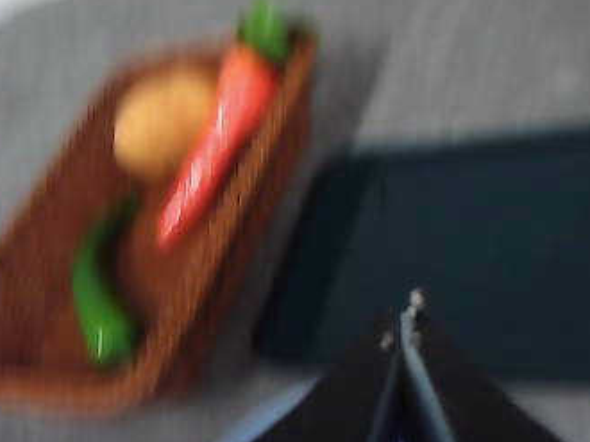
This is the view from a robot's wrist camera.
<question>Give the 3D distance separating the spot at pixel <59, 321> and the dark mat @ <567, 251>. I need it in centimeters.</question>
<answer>Approx. 34.4 centimeters</answer>
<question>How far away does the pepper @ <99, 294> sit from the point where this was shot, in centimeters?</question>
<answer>Approx. 52.2 centimeters</answer>
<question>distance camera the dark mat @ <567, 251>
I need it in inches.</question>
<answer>Approx. 15.6 inches</answer>
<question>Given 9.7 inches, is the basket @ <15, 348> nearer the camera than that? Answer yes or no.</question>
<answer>No</answer>
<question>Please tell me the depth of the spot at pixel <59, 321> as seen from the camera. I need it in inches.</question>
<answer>Approx. 22.4 inches</answer>
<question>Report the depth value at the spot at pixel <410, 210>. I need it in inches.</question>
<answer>Approx. 18.5 inches</answer>
